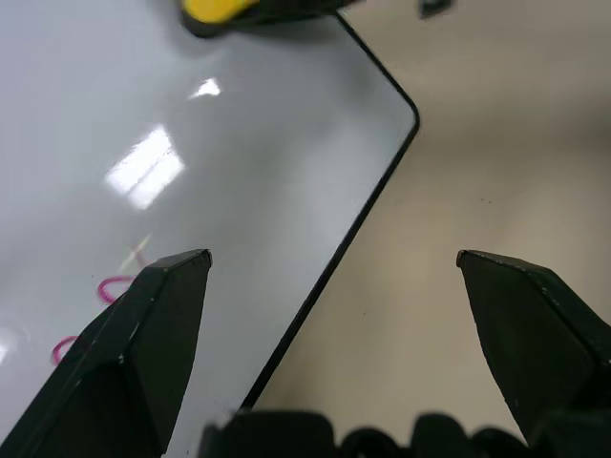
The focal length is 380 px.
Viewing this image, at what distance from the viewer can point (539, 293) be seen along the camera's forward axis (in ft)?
0.233

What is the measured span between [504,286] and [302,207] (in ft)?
0.316

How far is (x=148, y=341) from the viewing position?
0.211 feet

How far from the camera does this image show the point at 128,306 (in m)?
0.066

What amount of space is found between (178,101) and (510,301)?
0.135 m

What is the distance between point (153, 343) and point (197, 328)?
0.084ft

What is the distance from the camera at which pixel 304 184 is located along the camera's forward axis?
0.552 ft

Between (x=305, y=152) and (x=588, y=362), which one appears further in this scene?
(x=305, y=152)

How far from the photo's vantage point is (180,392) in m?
0.078

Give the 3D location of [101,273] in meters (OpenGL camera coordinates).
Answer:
(-0.070, -0.015, -0.128)

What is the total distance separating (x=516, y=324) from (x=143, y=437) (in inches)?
2.95

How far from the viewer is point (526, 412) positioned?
73 mm

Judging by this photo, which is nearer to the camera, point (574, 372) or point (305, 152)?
point (574, 372)

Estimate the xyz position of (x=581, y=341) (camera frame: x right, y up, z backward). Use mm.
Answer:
(46, -18, -61)

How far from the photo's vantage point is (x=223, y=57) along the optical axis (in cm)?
16.2

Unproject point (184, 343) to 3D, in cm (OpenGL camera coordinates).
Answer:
(-2.6, -2.4, -8.1)

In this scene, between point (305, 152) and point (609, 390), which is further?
point (305, 152)

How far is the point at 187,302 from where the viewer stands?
0.084 m

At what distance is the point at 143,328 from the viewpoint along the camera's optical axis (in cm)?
6.3

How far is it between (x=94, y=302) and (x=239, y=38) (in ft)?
0.409
